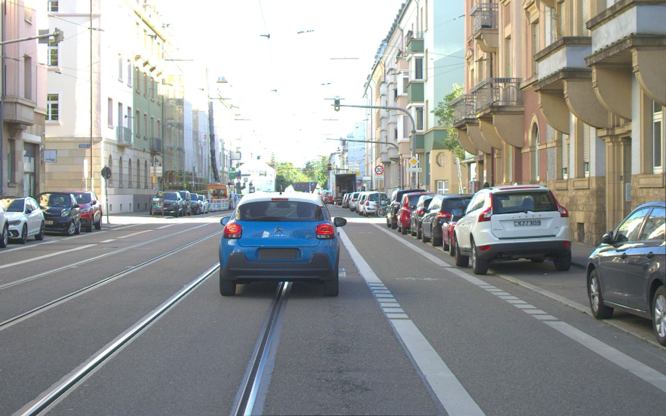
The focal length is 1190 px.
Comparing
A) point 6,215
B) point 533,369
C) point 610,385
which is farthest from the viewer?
point 6,215

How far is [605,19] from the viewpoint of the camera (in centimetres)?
2569

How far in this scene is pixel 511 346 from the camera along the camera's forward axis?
11.8 metres

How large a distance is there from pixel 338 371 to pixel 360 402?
59.8 inches

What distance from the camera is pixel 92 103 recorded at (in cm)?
7161

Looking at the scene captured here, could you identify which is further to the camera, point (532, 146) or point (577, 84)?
point (532, 146)

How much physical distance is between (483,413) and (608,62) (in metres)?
18.7

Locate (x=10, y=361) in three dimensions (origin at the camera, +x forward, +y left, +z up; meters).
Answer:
(10.62, 2.86, -1.40)

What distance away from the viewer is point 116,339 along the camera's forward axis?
40.3 ft

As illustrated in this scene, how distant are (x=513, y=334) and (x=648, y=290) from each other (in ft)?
4.92

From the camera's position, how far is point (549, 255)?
22130 millimetres

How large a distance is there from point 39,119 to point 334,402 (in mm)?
44242

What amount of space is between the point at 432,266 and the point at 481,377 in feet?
50.4

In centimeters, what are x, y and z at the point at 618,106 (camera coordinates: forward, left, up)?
(2607, -630, 212)

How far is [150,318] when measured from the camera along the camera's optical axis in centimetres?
1432

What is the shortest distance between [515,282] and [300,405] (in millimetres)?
12722

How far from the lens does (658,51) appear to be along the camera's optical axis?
2265 centimetres

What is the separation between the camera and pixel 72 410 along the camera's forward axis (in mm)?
8251

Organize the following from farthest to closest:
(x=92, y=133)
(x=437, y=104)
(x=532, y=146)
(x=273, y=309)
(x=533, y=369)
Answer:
1. (x=437, y=104)
2. (x=92, y=133)
3. (x=532, y=146)
4. (x=273, y=309)
5. (x=533, y=369)

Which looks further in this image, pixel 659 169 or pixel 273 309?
pixel 659 169

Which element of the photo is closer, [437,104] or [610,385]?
[610,385]

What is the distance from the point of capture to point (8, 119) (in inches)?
1885

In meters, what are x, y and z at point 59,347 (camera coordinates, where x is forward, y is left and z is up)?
(11.49, 2.63, -1.39)
